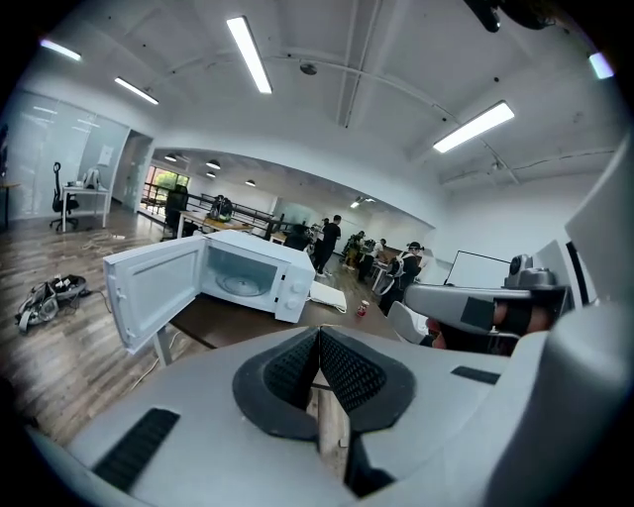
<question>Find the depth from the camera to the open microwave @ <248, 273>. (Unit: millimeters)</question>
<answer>Around 763 millimeters.</answer>
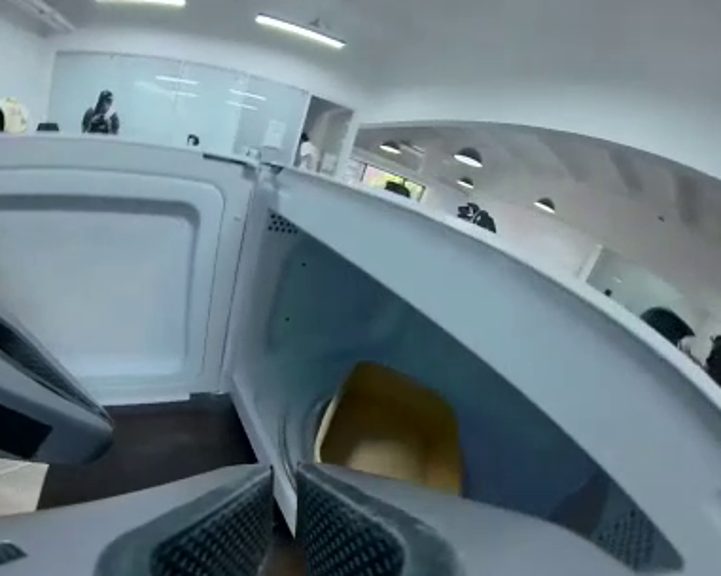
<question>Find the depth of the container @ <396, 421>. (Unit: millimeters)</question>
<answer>Around 283 millimeters.</answer>
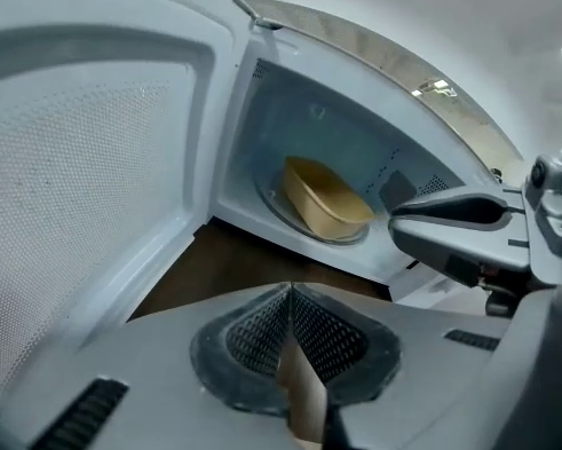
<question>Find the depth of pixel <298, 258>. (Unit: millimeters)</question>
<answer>Around 276 millimeters.</answer>
